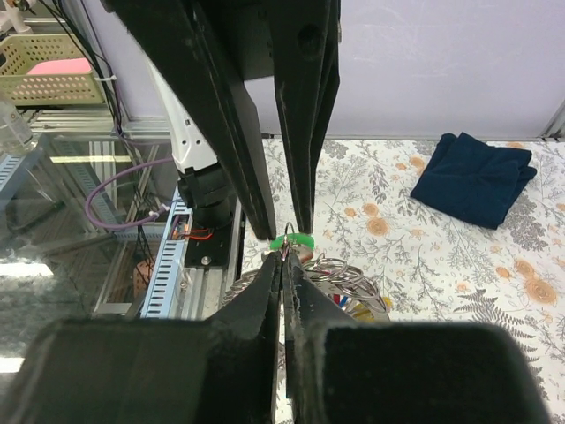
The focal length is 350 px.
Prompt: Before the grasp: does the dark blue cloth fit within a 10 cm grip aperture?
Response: no

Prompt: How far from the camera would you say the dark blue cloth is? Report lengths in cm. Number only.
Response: 63.5

